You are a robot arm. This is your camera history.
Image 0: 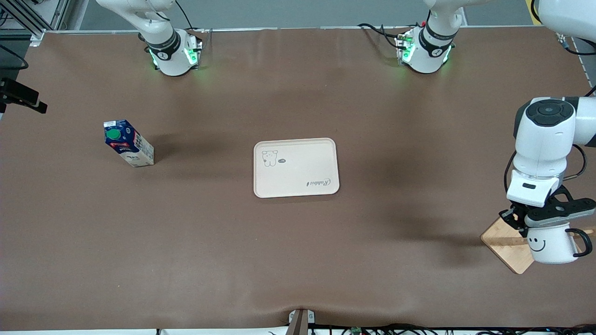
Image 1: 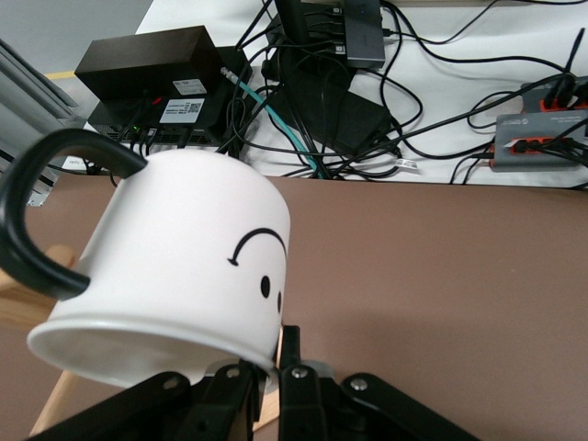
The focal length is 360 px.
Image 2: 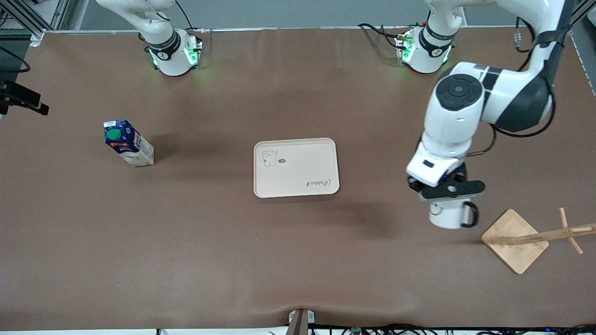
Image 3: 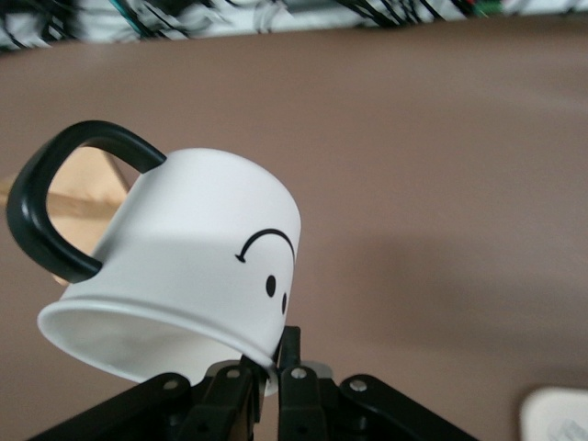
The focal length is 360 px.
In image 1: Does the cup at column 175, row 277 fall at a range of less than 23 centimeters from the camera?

Yes

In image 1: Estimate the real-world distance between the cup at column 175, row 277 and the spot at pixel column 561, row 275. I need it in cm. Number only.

41.7

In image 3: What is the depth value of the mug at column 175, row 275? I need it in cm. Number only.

11.4

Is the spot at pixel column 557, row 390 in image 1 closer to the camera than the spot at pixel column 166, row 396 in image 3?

No

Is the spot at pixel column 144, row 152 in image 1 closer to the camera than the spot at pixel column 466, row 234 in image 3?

No

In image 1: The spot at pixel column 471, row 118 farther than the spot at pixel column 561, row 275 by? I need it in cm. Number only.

12.1

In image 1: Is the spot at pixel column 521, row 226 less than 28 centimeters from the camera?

No

